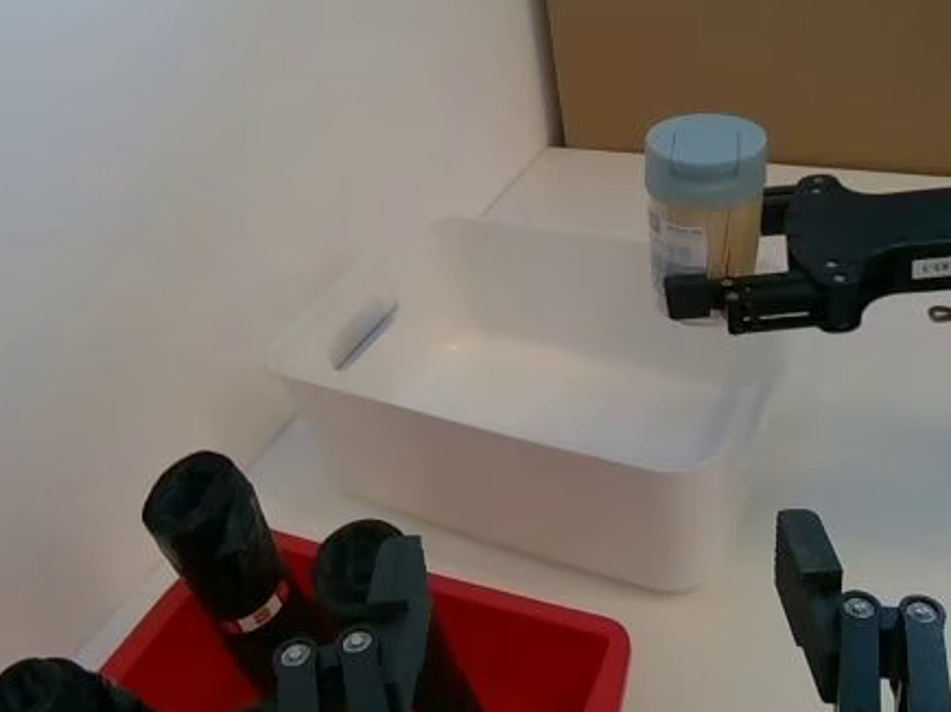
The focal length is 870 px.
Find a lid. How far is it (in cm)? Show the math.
Location: (705, 160)
Edge pixels: (646, 160), (766, 160)
Size in the image = 766 - 646 = 120 px
True size ≈ 4.9 cm
Depth = focal length · true size / size in the image = 870 · 4.9 / 120 = 35.5 cm
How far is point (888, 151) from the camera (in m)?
0.88
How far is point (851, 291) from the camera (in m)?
0.34
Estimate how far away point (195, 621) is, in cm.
45.4
